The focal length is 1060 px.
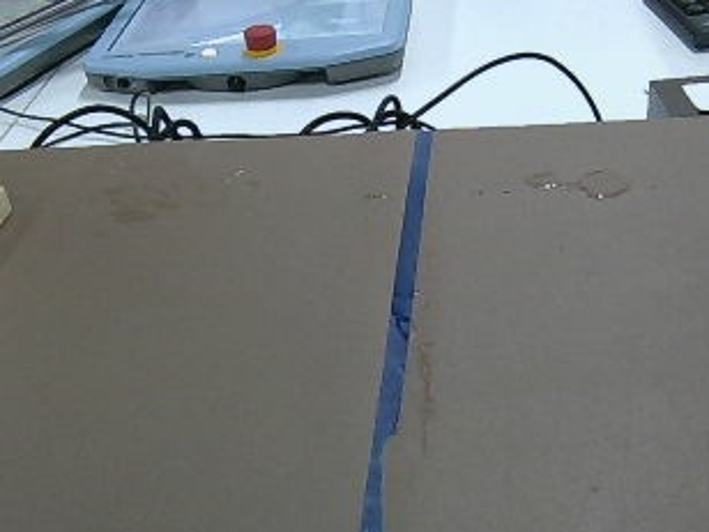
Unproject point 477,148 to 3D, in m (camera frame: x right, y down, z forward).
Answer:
(0.072, -0.068, 0.622)

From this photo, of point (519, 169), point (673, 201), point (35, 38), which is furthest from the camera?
point (35, 38)

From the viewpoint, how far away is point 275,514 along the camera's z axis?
395 mm

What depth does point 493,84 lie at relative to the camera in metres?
0.94

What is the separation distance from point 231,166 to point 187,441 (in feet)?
0.78

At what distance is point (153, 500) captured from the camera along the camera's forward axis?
1.337 feet

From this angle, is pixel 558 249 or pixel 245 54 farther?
pixel 245 54

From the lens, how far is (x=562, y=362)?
45.3 cm

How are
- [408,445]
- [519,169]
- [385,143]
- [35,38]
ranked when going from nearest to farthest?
[408,445]
[519,169]
[385,143]
[35,38]

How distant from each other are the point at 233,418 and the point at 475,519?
117 mm

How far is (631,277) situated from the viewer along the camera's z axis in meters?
0.50

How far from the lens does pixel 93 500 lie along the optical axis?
411 millimetres

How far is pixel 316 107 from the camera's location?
932 millimetres

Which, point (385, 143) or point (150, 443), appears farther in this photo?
point (385, 143)

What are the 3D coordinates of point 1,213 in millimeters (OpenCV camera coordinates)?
(-196, -29, 596)

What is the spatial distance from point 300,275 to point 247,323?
0.147 ft

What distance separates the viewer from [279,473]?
1.358ft

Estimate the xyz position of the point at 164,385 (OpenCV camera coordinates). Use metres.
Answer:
(-0.083, 0.053, 0.467)

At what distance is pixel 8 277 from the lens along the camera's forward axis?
0.56m

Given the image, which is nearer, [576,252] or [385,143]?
[576,252]

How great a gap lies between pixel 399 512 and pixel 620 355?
127 mm

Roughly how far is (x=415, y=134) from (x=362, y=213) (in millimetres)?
92

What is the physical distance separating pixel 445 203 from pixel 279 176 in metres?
0.10
